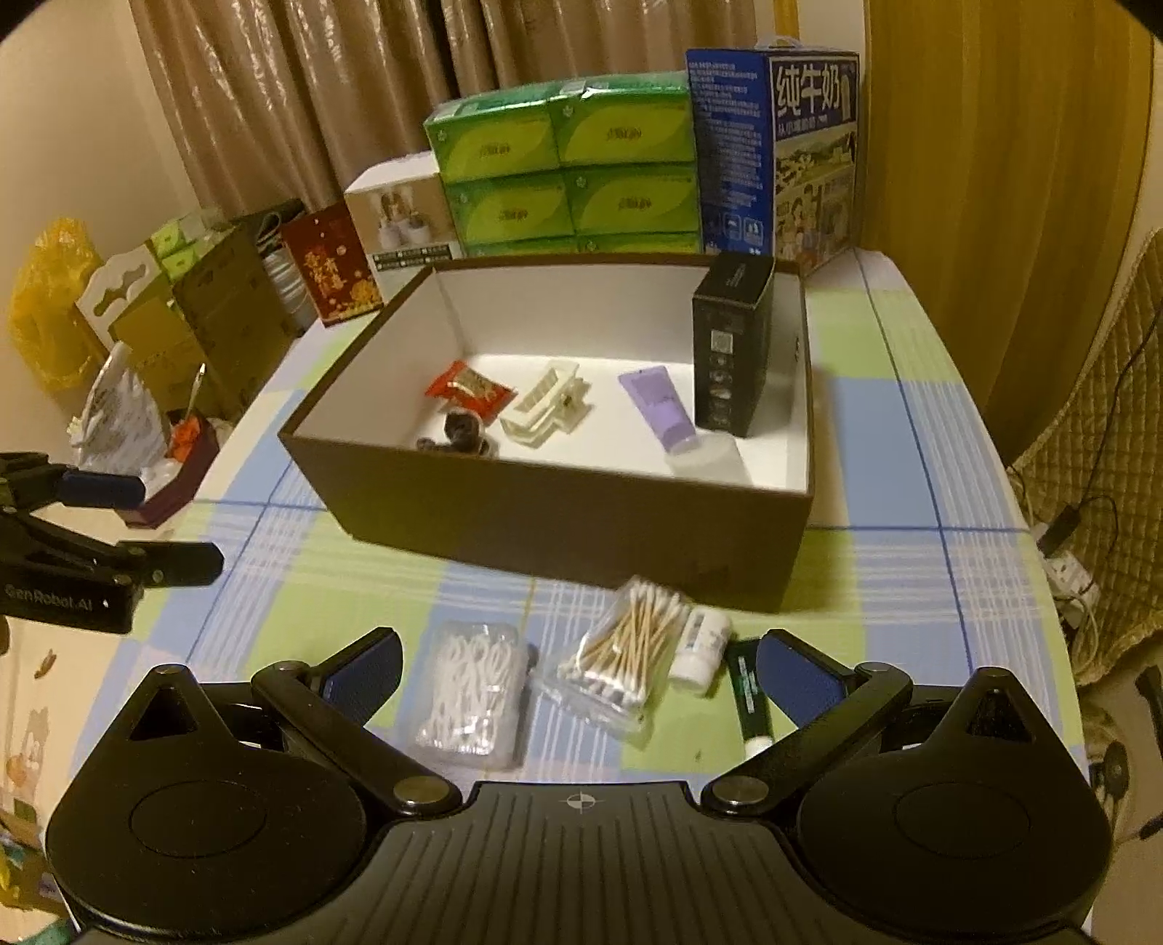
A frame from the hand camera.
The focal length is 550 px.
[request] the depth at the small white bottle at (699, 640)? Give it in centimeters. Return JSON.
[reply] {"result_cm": 29.5}
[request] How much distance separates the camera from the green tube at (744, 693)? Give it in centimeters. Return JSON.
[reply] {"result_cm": 28.3}
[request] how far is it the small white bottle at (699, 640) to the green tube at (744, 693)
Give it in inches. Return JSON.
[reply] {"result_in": 1.6}
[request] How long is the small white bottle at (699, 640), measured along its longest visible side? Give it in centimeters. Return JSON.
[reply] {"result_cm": 4.9}
